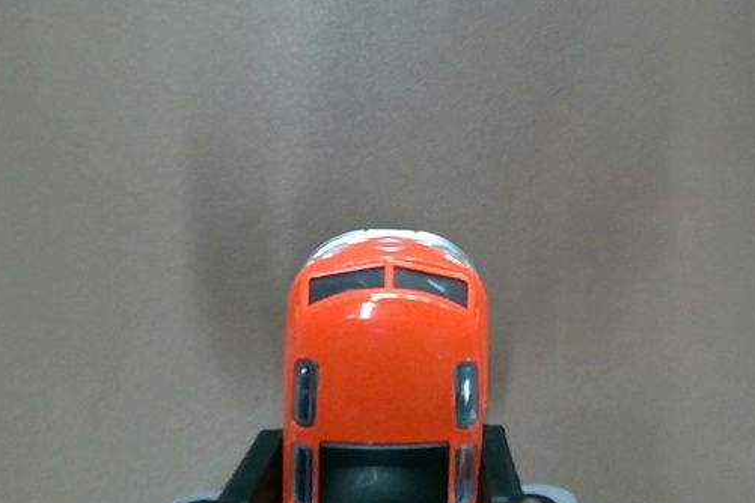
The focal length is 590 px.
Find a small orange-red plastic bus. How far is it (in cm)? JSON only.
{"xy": [386, 365], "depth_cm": 12.2}
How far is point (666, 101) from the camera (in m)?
0.170
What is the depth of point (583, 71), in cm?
16.8
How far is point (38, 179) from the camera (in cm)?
15.9
